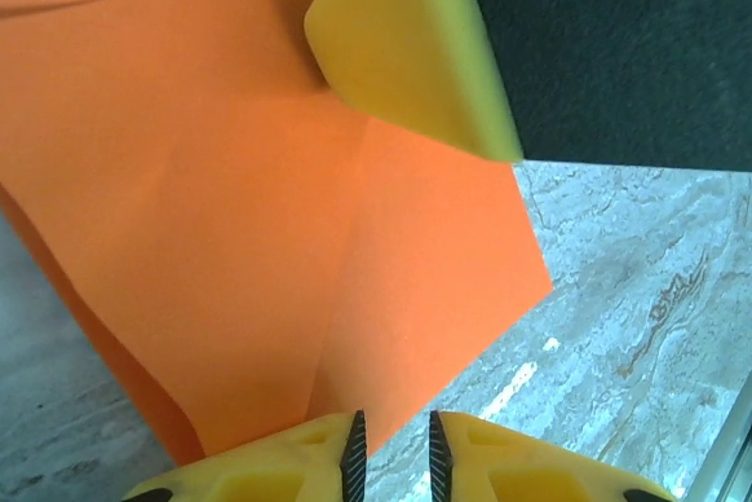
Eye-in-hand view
Query: How far across, left or right, is the paper located at (268, 197) from the jaws? Give it in cm. A rough figure will do. Tell me briefly.
Result: Probably 2 cm left.
Query: How far is the paper located at (268, 197) from where the picture was taken? Give it in cm. A rough figure will do. Tell me briefly.
Result: 9 cm.
Query: What vertical jog, in the gripper frame, puts the fingertips in line with the paper located at (268, 197)? Give it in cm. A rough figure will do. Tell me briefly.
Result: 4 cm up in the wrist view.
